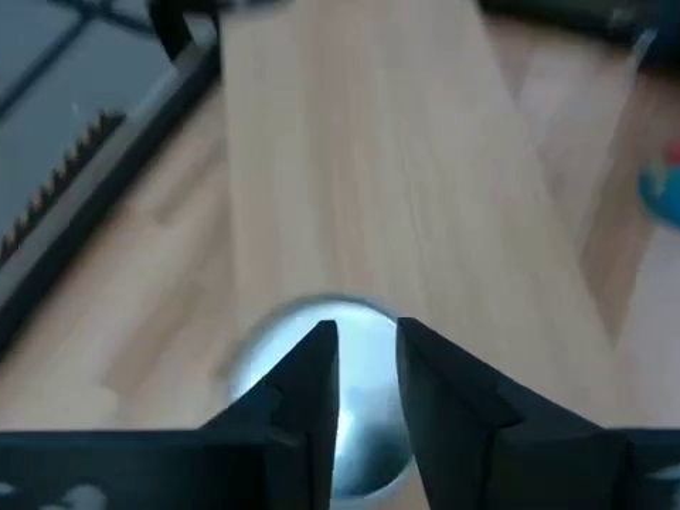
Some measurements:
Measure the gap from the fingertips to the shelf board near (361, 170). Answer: 20.6 cm
